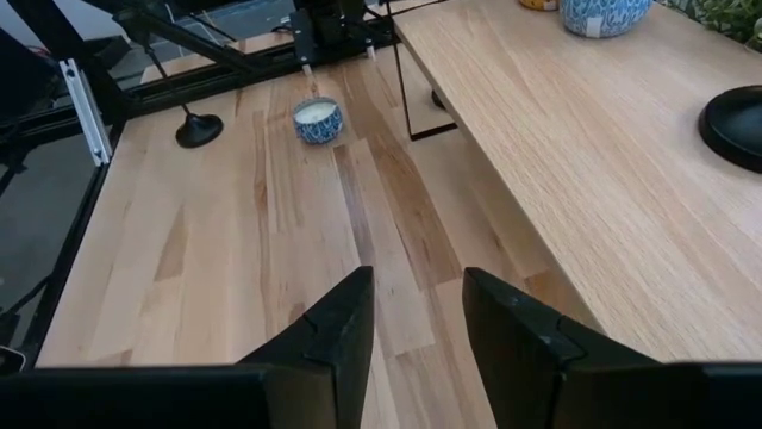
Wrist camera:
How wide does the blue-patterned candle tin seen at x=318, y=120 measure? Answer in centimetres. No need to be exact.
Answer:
6 centimetres.
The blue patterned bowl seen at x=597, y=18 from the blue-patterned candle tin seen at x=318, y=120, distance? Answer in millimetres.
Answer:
310 millimetres.
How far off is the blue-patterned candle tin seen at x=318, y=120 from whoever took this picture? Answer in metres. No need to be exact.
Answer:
0.47 metres.
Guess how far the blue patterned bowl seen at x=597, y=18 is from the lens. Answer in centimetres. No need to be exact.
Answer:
27 centimetres.
